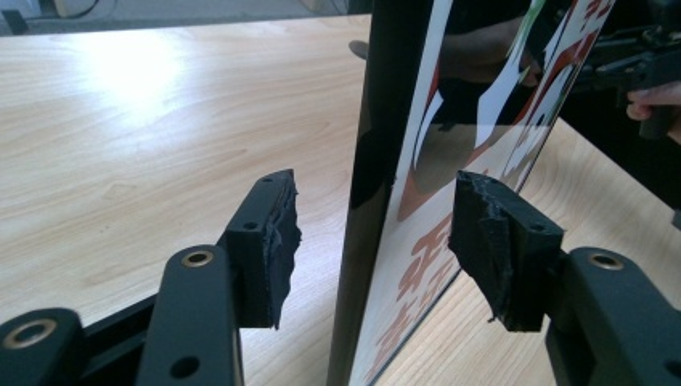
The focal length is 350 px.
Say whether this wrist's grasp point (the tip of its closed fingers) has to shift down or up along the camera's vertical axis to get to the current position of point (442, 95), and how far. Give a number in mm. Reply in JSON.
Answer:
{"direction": "up", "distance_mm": 27}

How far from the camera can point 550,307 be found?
0.07m

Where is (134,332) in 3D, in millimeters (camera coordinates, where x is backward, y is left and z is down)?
(-67, 40, 27)

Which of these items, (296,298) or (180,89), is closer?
(296,298)

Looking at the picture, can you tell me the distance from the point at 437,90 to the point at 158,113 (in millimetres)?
288

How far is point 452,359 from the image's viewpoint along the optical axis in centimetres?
25.1

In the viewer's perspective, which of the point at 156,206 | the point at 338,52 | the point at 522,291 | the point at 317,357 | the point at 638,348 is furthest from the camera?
the point at 338,52

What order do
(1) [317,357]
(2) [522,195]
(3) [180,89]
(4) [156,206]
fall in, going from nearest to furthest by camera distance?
1. (1) [317,357]
2. (4) [156,206]
3. (3) [180,89]
4. (2) [522,195]

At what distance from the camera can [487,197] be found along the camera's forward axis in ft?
0.29

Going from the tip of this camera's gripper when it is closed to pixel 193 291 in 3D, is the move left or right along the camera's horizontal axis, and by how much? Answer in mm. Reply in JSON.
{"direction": "left", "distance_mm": 36}

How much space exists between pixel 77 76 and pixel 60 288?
0.19m

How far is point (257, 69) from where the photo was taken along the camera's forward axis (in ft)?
1.25

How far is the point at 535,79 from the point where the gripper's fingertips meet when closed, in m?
0.12

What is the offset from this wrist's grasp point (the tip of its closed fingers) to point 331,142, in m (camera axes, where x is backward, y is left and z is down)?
(-0.237, 0.019, -0.053)

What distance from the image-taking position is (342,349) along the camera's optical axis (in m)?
0.13

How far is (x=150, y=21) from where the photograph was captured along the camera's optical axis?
1.42 meters

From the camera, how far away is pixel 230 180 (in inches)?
11.11

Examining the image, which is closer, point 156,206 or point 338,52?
point 156,206

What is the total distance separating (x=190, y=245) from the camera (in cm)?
24.0

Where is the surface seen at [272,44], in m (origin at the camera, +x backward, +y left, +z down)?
(-0.421, 0.083, -0.180)

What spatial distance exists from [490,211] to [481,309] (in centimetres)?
23.4

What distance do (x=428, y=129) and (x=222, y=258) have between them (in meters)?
0.06

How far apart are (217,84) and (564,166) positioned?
446 mm

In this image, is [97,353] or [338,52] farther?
[338,52]

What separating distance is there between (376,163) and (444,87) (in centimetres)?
3.2

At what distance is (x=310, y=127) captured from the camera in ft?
1.15

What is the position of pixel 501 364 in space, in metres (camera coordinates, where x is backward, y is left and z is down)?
(-0.261, -0.122, 0.129)
